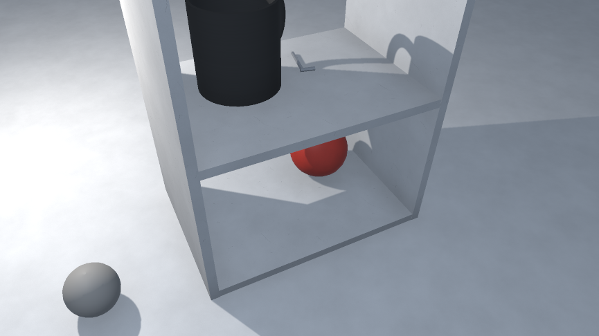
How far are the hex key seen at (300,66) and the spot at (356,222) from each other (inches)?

8.2

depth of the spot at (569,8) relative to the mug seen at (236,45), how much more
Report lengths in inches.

28.9

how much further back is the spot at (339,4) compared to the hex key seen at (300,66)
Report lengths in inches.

24.9

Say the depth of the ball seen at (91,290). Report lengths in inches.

18.1

